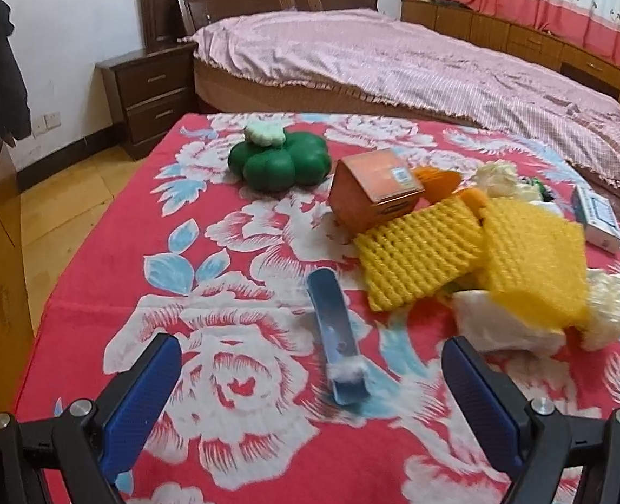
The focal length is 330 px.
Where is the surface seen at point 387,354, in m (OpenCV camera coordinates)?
(0.042, 0.056, 0.173)

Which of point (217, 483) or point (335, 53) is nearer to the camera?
point (217, 483)

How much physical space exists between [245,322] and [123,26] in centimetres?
188.0

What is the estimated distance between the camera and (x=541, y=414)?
6.1 centimetres

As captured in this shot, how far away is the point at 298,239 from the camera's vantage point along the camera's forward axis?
23.9 centimetres

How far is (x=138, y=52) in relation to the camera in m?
1.30

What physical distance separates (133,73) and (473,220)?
1.56m

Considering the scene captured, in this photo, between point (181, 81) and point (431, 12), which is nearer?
point (181, 81)

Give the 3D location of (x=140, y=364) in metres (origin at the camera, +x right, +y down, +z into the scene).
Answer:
(-0.051, 0.034, 0.087)

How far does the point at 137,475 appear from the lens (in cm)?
11.7

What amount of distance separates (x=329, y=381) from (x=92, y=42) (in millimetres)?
1902

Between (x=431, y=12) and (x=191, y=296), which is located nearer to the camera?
(x=191, y=296)

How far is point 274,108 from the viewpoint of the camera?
3.698ft

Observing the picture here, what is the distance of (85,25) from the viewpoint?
43.09 inches

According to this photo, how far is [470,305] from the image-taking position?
16.0 centimetres

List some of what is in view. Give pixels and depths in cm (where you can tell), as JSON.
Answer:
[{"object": "pink cover", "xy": [399, 59]}, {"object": "green flower-shaped toy", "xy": [279, 159], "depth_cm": 27.2}, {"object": "red flowered tablecloth", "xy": [263, 497], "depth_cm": 11.7}, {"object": "orange box", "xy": [374, 194], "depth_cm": 19.7}, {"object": "blue strip", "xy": [336, 335], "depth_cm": 16.8}]

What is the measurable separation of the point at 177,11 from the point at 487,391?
6.501ft

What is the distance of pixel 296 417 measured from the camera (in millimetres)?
147
